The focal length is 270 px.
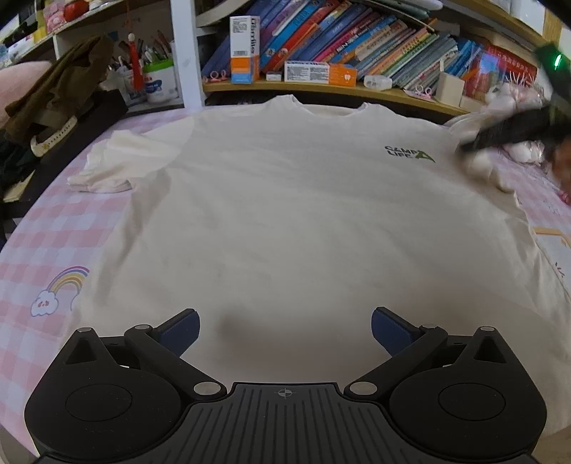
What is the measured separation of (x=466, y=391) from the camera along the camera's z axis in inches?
1.95

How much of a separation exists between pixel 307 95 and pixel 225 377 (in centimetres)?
52.0

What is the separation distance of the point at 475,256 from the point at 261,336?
0.211m

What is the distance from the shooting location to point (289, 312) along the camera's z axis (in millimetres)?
177

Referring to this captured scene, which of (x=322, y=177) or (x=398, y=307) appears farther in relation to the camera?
(x=322, y=177)

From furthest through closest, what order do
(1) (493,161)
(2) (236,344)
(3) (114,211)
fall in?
1. (1) (493,161)
2. (3) (114,211)
3. (2) (236,344)

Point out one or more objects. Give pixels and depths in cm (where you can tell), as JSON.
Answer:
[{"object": "cream t-shirt", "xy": [286, 200], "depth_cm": 26.1}, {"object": "bed", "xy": [53, 232]}, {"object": "bookshelf", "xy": [321, 86], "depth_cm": 45.0}]

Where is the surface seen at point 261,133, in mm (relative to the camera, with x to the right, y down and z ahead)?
(-37, -166, 370)

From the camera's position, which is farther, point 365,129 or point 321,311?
point 365,129

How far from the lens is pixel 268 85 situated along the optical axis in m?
0.454

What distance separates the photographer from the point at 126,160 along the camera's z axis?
1.075 ft

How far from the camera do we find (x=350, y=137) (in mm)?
361

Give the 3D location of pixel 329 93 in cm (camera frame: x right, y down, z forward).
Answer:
(8.8, -31.0, 47.6)

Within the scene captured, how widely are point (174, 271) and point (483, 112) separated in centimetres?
63.5

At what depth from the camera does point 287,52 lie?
1.486 ft

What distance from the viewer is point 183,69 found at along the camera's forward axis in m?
0.407

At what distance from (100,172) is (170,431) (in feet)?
1.167

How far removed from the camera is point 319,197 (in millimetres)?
264
